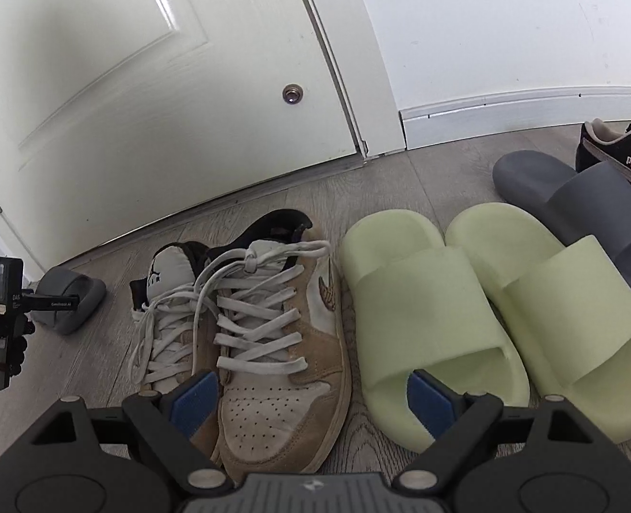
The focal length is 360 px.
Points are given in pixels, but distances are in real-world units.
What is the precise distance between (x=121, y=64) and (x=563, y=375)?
24.33 inches

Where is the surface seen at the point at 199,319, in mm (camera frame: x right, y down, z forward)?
(-82, 44, 239)

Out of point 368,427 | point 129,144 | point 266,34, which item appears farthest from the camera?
point 129,144

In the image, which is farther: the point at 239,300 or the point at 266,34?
the point at 266,34

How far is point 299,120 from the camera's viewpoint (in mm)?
492

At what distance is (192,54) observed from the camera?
42.3 centimetres

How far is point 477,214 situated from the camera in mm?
315

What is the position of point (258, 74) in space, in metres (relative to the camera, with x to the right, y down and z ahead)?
(-0.079, -0.255, 0.449)

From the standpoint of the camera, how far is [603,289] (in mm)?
178

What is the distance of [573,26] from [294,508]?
0.68 m

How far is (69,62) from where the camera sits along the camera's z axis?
0.40m

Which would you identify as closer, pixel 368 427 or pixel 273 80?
pixel 368 427

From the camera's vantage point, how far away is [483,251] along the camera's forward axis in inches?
10.63

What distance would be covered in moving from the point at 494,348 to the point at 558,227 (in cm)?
16.0

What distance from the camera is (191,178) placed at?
53.4 cm

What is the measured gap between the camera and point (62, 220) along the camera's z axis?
0.56 meters

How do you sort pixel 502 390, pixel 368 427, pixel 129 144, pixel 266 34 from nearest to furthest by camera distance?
pixel 502 390 → pixel 368 427 → pixel 266 34 → pixel 129 144

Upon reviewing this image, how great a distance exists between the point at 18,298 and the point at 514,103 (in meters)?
0.76

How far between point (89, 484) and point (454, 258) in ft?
0.81

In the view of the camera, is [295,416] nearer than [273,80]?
Yes

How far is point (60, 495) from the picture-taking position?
39 mm

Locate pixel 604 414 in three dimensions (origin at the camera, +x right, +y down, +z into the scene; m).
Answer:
(0.177, 0.092, 0.147)

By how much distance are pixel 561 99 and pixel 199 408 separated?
25.04 inches
